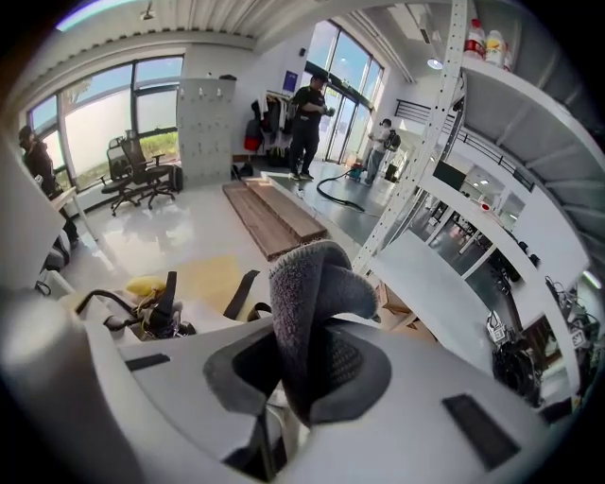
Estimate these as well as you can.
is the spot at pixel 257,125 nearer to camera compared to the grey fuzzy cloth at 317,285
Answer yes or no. No.
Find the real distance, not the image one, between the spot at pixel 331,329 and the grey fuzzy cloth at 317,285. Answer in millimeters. I get 32 millimeters.
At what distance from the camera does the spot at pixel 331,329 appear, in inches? Close to 3.1 inches.
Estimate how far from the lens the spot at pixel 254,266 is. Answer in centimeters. About 126.0 centimeters.
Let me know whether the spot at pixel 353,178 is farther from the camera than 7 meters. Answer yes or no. No.
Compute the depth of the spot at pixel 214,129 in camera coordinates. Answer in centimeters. It's about 178.5 centimeters away.
